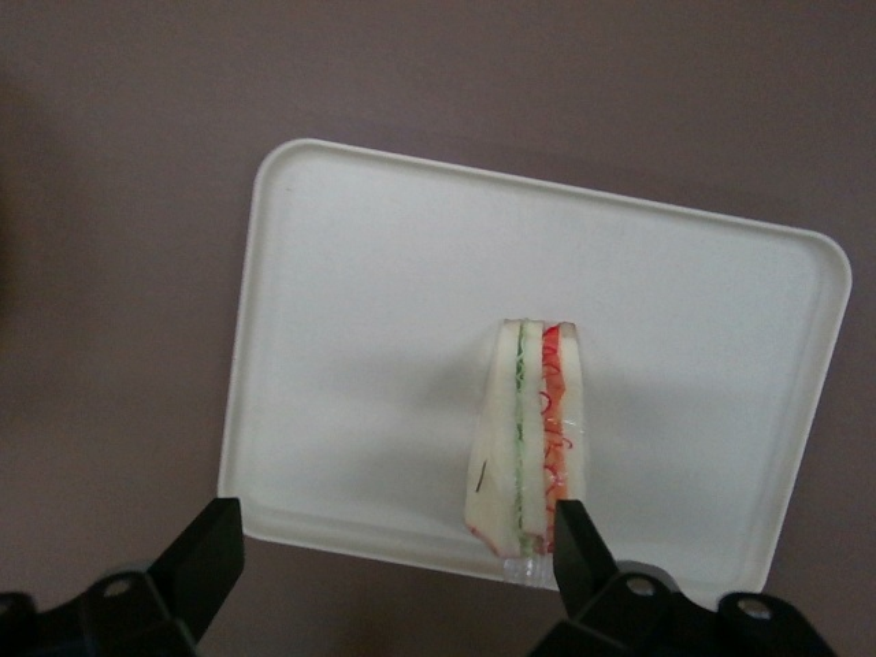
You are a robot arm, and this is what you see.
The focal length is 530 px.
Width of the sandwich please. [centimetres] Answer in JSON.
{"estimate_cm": 7.1}

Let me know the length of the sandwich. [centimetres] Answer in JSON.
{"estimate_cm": 13.9}

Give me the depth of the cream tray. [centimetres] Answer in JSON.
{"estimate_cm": 33.8}

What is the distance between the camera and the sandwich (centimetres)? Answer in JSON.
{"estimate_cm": 30.3}

